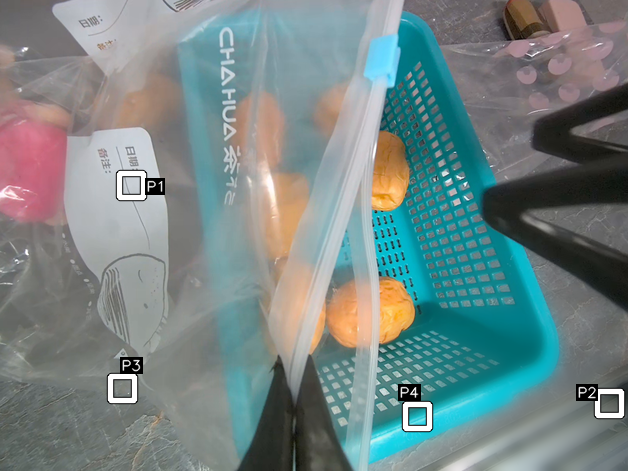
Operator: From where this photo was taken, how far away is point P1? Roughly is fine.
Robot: 19 cm.
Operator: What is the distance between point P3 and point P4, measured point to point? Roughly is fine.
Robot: 25 cm.
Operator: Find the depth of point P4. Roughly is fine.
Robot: 19 cm.
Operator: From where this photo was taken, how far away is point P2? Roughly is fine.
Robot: 36 cm.
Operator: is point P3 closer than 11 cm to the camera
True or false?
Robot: False.
